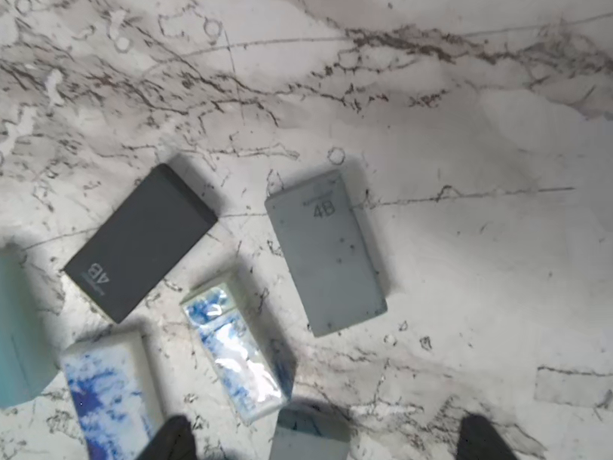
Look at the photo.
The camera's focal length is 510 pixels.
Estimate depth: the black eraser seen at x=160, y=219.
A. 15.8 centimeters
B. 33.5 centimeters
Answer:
A. 15.8 centimeters
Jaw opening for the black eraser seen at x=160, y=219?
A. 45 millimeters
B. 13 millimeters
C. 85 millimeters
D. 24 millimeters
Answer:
D. 24 millimeters
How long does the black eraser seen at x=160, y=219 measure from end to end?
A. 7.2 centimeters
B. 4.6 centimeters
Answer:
B. 4.6 centimeters
